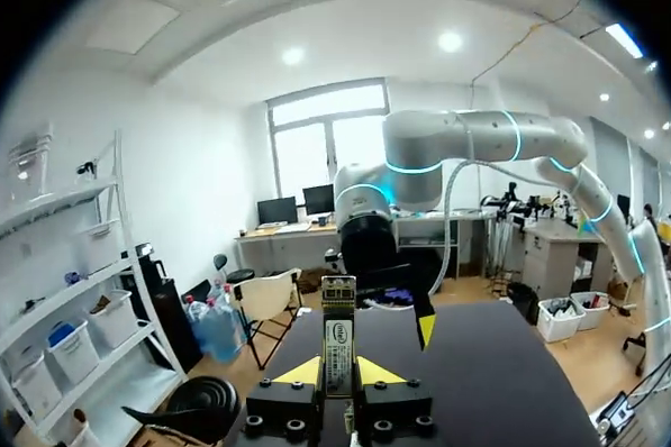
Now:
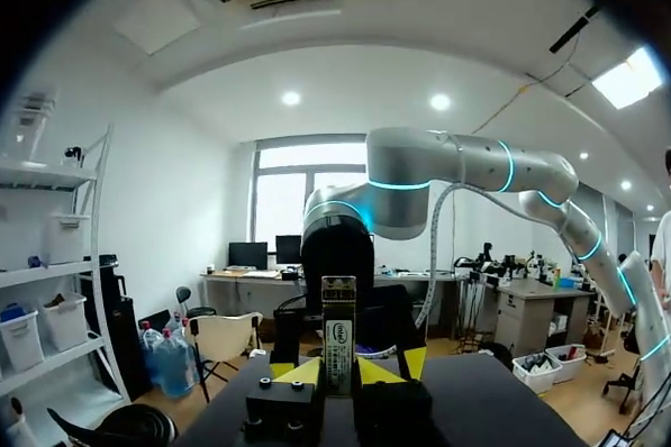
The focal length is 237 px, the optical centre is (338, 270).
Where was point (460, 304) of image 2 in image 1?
[489, 243]
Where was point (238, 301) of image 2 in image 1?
[273, 256]
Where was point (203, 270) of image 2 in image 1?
[236, 233]
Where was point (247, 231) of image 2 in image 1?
[273, 187]
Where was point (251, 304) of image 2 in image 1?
[286, 257]
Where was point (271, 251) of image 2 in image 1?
[300, 203]
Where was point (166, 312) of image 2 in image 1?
[207, 282]
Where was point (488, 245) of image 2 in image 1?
[513, 184]
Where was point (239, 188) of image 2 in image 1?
[259, 146]
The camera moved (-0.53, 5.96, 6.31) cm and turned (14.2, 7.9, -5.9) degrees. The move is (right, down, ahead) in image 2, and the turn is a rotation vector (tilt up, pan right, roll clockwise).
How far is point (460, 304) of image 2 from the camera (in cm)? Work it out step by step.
Same point in image 1: (489, 243)
Lens distortion: too large to triangulate
Estimated depth ≈ 245.0 cm
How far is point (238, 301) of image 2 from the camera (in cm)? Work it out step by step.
Same point in image 1: (273, 256)
Lens distortion: small
Corrected for the turn = (273, 256) rotated by (-14.2, -7.9, 5.9) degrees = (234, 307)
Disparity in y = 307 − 301 = 6 px, too small to triangulate
Estimated depth ≈ 310.7 cm
